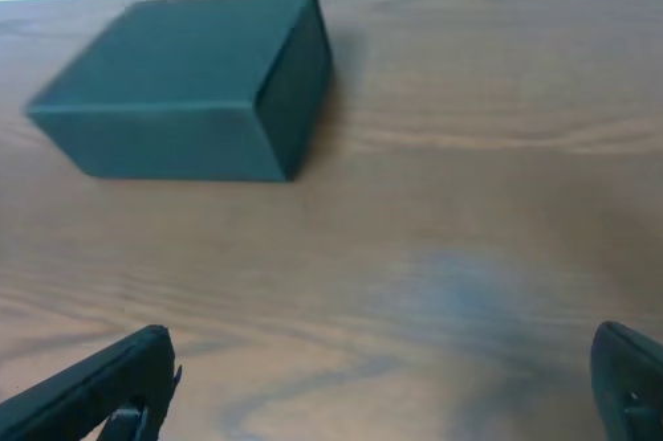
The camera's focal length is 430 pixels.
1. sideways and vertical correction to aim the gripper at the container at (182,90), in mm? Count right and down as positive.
[-142, -15]
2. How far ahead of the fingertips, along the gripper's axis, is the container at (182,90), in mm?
243
